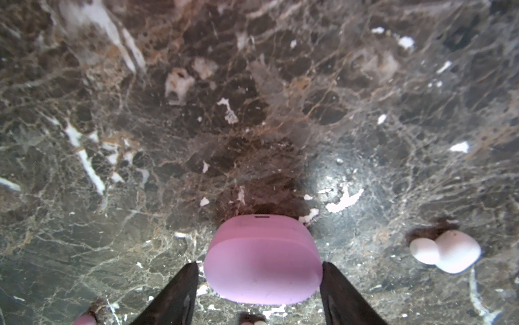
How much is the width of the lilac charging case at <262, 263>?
5.3 cm.

